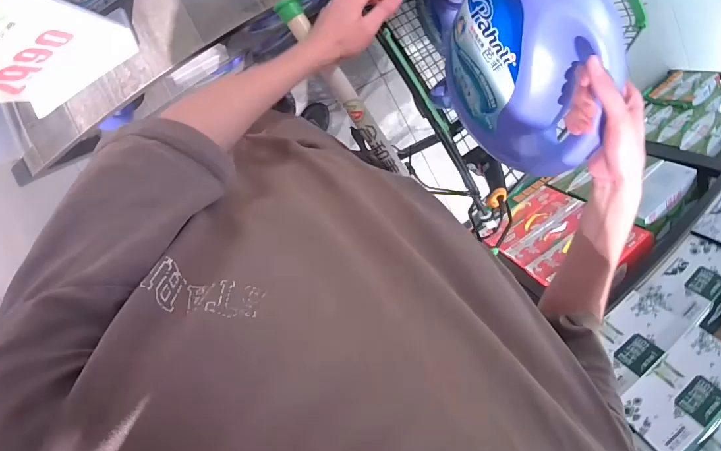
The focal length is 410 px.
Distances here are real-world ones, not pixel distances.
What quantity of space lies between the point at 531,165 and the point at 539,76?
3.94 inches

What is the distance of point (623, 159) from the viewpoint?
0.961ft

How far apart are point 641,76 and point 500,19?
5.709ft

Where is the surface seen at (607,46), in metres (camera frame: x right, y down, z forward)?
(0.209, -0.142, 0.271)

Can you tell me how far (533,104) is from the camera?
366 millimetres

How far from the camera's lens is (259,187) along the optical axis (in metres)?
0.353

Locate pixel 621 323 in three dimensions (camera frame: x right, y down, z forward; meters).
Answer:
(0.627, 0.263, 0.824)

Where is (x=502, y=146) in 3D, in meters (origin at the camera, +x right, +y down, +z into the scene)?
(0.156, -0.084, 0.420)

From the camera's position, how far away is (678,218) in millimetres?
1028

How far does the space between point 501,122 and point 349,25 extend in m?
0.205

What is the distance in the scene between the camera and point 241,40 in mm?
850

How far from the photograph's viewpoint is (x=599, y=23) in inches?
10.59

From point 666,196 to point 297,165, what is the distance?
1.201 meters

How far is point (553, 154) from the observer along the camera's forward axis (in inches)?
14.50

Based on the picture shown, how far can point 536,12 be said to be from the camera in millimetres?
297

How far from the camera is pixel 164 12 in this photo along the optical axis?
1.638 ft

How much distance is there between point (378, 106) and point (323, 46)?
41.65 inches
